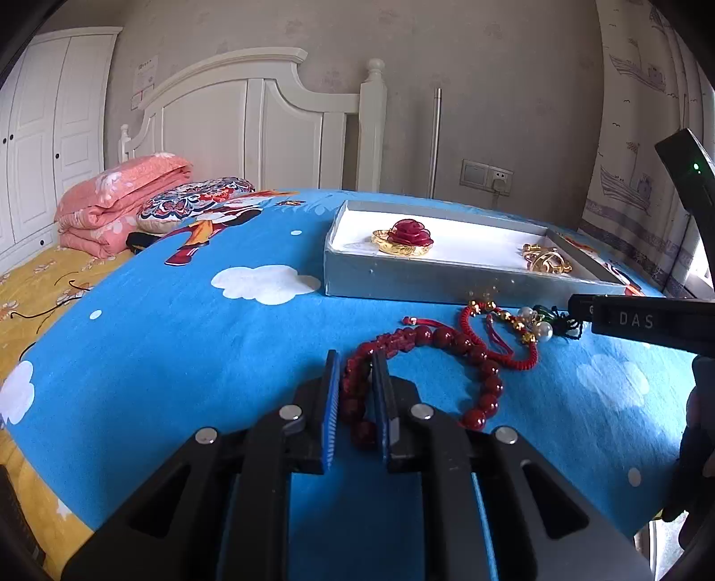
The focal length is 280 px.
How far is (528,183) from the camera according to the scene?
72.3 cm

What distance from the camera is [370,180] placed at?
81.1cm

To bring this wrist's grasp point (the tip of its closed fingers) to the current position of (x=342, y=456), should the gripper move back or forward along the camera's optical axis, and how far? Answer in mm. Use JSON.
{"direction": "back", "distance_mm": 39}

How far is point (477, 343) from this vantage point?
0.147 m

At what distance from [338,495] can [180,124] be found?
1400 millimetres

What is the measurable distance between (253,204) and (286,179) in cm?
56.5

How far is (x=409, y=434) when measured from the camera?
0.229ft

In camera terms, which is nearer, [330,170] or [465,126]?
[465,126]

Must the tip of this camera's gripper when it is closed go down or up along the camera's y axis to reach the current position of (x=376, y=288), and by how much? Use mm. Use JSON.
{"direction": "up", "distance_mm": 39}

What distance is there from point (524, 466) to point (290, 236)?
29.2 cm

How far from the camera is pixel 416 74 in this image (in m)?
0.657

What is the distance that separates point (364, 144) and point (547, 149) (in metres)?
0.608

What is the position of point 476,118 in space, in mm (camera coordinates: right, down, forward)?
(375, -552, 680)

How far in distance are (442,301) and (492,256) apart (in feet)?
0.427

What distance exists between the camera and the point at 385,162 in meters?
0.828

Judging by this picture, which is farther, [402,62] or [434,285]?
[402,62]

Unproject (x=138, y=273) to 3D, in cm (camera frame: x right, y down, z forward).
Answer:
(-21.0, -2.0, 20.5)

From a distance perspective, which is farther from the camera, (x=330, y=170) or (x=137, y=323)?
(x=330, y=170)

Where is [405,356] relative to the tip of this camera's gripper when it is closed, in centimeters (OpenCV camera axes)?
(2.6, -0.2, 1.2)

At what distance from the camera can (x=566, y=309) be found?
18.8cm

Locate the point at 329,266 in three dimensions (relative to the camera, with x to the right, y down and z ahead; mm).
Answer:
(-17, -18, 177)

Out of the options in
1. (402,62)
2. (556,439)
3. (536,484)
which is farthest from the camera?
(402,62)

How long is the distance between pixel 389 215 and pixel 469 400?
0.824 ft

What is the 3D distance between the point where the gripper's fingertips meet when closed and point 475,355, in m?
0.064

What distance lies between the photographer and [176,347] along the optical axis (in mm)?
133

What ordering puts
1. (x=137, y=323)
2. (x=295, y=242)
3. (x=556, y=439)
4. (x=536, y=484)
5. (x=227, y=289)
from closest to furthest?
1. (x=536, y=484)
2. (x=556, y=439)
3. (x=137, y=323)
4. (x=227, y=289)
5. (x=295, y=242)

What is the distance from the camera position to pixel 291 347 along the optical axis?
0.143m
